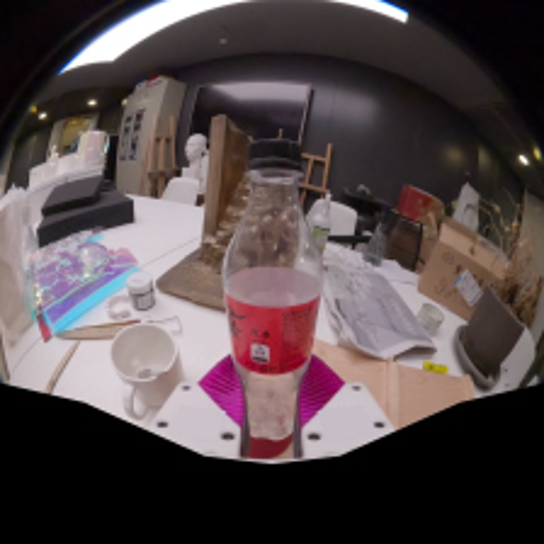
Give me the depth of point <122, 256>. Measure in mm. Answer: Maybe 449 mm.
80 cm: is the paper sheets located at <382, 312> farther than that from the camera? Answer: no
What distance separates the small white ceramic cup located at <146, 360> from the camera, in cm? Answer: Maybe 24.1 cm.
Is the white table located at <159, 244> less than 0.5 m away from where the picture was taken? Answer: no
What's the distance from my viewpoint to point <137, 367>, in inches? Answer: The depth is 8.9 in.
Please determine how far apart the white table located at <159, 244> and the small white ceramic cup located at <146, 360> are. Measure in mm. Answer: Roughly 475 mm in a straight line.
